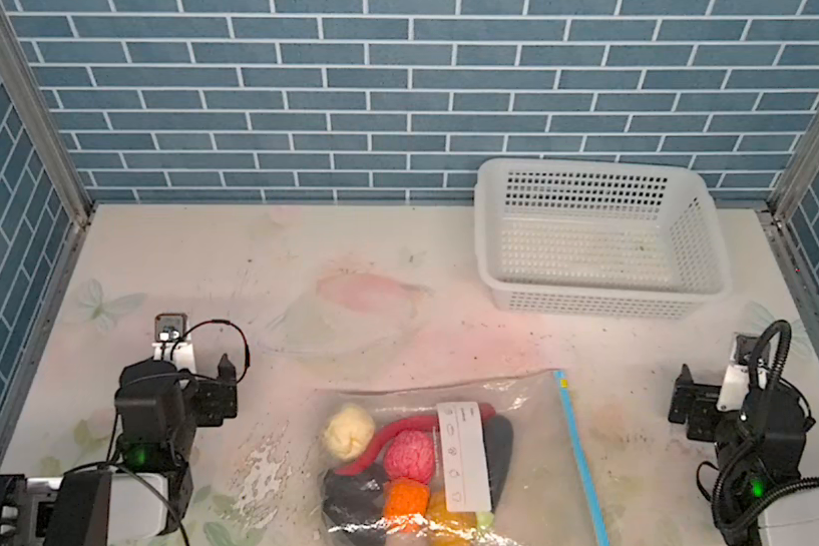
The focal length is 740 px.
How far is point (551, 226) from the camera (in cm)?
120.5
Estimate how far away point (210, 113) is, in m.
1.126
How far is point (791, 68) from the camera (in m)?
1.070
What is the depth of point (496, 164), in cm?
115.5
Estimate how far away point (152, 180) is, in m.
1.238
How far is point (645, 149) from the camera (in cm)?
118.5
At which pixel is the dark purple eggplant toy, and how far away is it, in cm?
(498, 442), 93.8 cm
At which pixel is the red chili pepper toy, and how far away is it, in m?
(375, 451), 0.893 m
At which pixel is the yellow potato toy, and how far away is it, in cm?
(451, 532), 82.5 cm
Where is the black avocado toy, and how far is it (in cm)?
(353, 507), 83.0 cm
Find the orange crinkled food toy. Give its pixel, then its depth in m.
(405, 497), 0.862 m
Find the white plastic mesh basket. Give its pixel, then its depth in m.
(578, 237), 1.189 m
